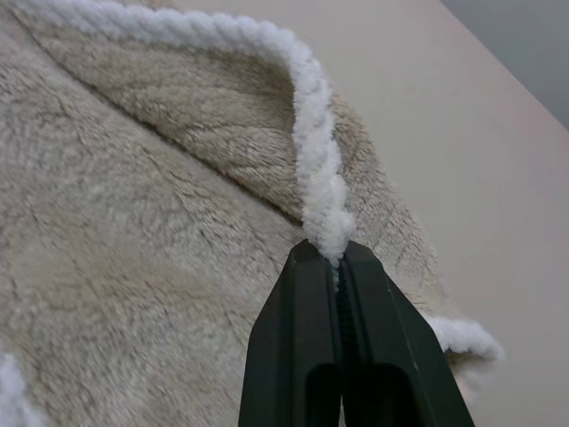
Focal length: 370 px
Depth estimate for pixel (165, 66), please.
Approx. 3.8 inches.
Let me know the depth of pixel (110, 151).
Approx. 3.5 inches.
From the camera, how far is pixel (159, 368)?
Approx. 3.4 inches.
